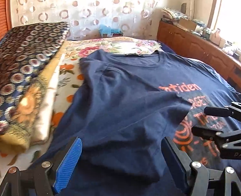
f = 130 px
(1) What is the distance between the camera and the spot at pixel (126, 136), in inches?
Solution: About 6 in
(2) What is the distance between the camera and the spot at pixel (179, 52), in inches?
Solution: About 66 in
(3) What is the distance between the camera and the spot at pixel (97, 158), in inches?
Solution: About 5 in
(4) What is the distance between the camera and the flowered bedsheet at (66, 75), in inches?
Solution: About 11 in
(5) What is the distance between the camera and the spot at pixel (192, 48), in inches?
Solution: About 56 in
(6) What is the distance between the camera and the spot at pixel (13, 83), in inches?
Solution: About 4 in
